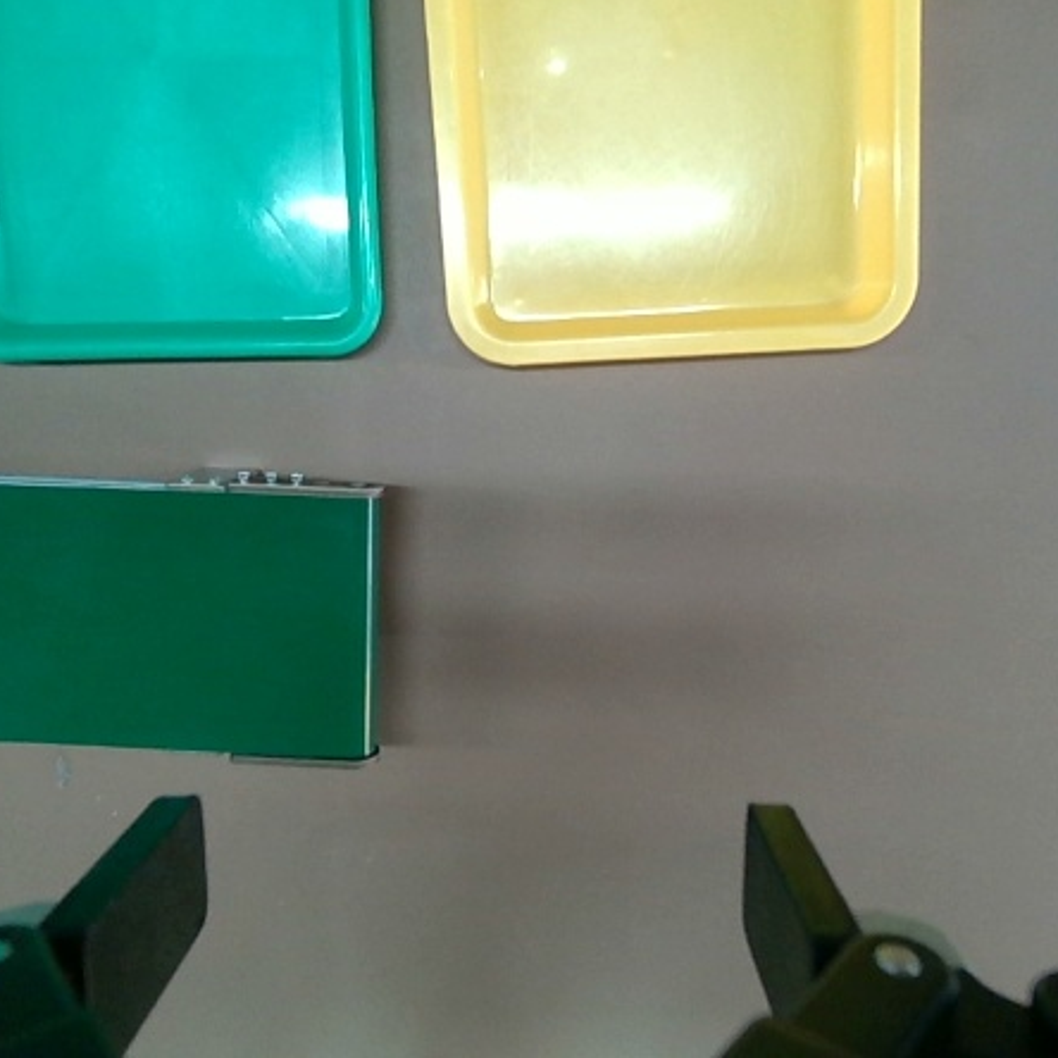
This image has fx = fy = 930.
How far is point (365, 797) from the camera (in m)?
0.593
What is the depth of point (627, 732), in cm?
58.5
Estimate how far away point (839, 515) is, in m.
0.561
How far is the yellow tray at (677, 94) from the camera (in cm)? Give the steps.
Actual size: about 26.7 cm
Opposite edges: (437, 139), (918, 139)
Apparent size = 918 - 437 = 481 px
Depth = focal length * actual size / apparent size = 930 * 26.7 / 481 = 51.6 cm
